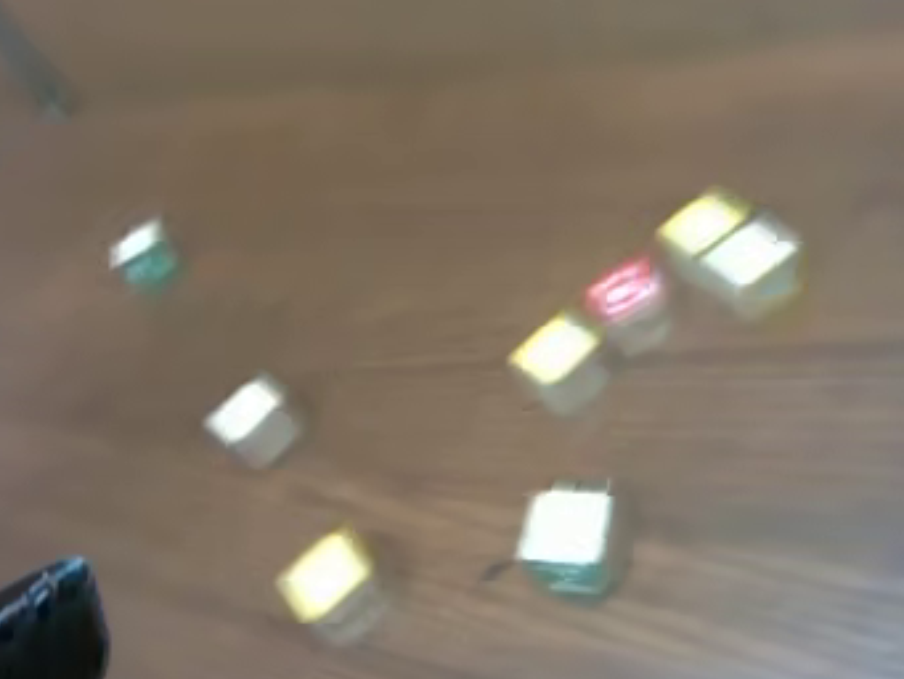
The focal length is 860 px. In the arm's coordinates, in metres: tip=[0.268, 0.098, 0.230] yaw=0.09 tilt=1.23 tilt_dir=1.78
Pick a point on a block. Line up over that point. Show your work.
Block: pixel (253, 428)
Spot straight below the gripper: below the picture
Offset right in the picture ~ -0.222 m
Offset up in the picture ~ 0.223 m
Picture right, in the arm's axes = (cos(yaw), sin(yaw)) = (cos(0.09), sin(0.09)) = (0.996, 0.090)
Picture up, in the arm's axes = (-sin(yaw), cos(yaw)) = (-0.090, 0.996)
Move = offset right * picture right + offset up * picture up = -0.222 * (0.996, 0.090) + 0.223 * (-0.090, 0.996) = (-0.241, 0.202) m
Goal = tip + move = (0.268, 0.098) + (-0.241, 0.202) = (0.027, 0.300) m
Length of the move = sqrt((-0.241)**2 + 0.202**2) = 0.314 m
Lined up already (within 0.02 m)? 0.314 >= 0.02, so no
